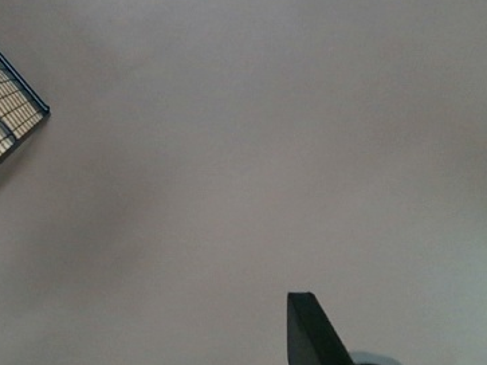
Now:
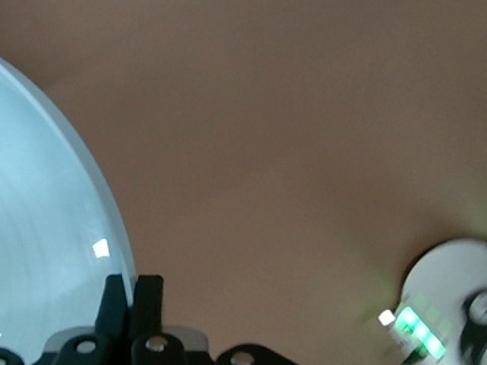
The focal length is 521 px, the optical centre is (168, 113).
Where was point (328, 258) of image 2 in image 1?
[482, 235]
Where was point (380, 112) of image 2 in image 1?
out of view
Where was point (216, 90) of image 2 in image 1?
[330, 46]
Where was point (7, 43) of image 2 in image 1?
[87, 20]
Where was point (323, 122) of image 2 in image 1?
[457, 70]
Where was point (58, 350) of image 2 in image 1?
on the gripper
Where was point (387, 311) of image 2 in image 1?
out of view
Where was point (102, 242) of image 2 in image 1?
moved
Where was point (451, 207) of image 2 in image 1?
out of view
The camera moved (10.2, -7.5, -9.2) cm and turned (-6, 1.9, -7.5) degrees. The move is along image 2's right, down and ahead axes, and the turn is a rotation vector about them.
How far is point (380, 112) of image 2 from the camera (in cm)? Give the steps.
In image 1: out of view, so can't triangulate
Depth ≈ 64.3 cm
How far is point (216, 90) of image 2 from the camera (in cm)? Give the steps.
In image 1: (330, 46)
Lens distortion: small
Corrected for the turn = (330, 46) rotated by (6, -1.9, 7.5) degrees = (325, 12)
Disparity in x = 325 - 216 = 109 px
Pixels from centre = 325 - 168 = 157 px
Depth = (focal length · move right - pixels from centre · move ahead) / disparity = (521 · 10.2 - 157 · (-9.2)) / 109 = (5314.2 - (-1444.4)) / 109 = 6758.6 / 109 = 62.0 cm
